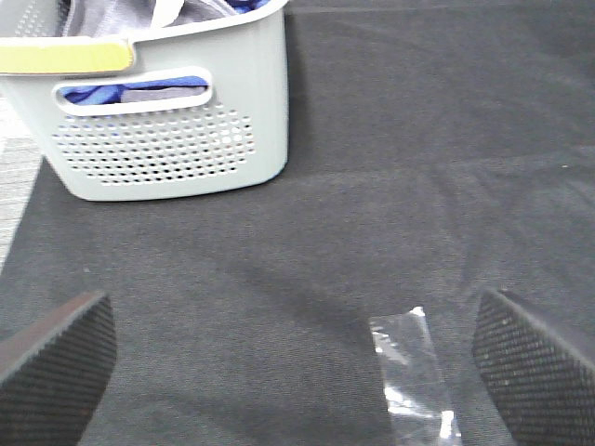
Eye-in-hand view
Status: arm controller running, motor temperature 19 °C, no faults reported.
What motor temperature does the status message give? The motor temperature is 19 °C.
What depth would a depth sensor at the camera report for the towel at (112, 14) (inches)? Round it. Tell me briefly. The z-distance from the camera to the towel at (112, 14) is 19 inches.
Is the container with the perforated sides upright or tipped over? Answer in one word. Upright
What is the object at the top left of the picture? A plastic laundry basket
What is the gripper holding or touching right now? The gripper isn't holding anything.
